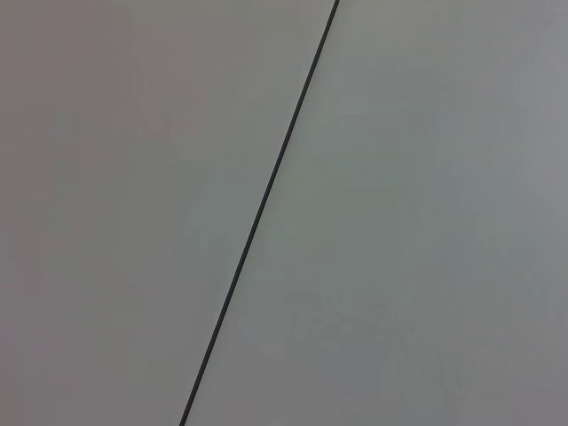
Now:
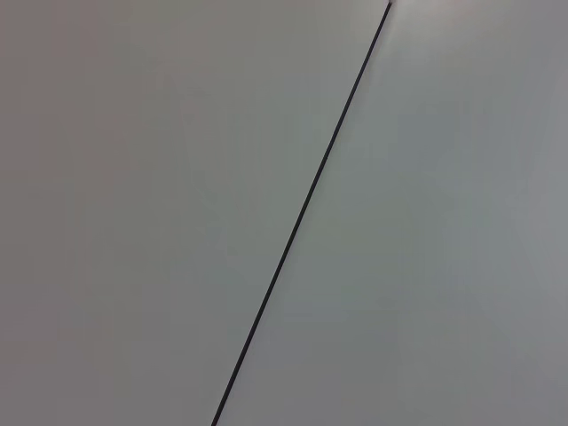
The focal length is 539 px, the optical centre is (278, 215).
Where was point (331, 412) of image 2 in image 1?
[334, 301]
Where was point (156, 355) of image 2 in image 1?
[158, 257]
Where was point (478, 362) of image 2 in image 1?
[481, 245]
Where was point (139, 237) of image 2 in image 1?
[131, 144]
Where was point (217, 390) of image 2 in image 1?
[221, 286]
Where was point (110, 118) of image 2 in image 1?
[89, 23]
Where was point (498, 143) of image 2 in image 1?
[500, 22]
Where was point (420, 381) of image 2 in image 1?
[421, 267]
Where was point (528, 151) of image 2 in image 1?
[532, 28]
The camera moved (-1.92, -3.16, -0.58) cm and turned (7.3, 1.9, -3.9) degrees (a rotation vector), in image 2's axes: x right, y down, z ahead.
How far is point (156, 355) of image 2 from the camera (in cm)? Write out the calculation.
Same point in image 1: (158, 257)
Lens distortion: small
With the camera's turn undone = (158, 257) rotated by (-7.3, -1.9, 3.9) degrees = (132, 319)
Disparity in y = 319 - 355 = -36 px
Pixels from centre = 319 - 215 = 104 px
Depth = (focal length * move down - pixels from centre * move ahead) / disparity = (539 * (-3.16) - 104 * (-0.58)) / (-36) = (-1703.24 - (-60.32)) / (-36) = -1642.92 / (-36) = 45.6 cm
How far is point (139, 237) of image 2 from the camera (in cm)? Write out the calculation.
Same point in image 1: (131, 144)
Lens distortion: small
With the camera's turn undone = (131, 144) rotated by (-7.3, -1.9, 3.9) degrees = (116, 202)
Disparity in y = 202 - 237 = -35 px
Pixels from centre = 202 - 215 = -13 px
Depth = (focal length * move down - pixels from centre * move ahead) / disparity = (539 * (-3.16) - (-13) * (-0.58)) / (-35) = (-1703.24 - 7.54) / (-35) = -1710.78 / (-35) = 48.9 cm
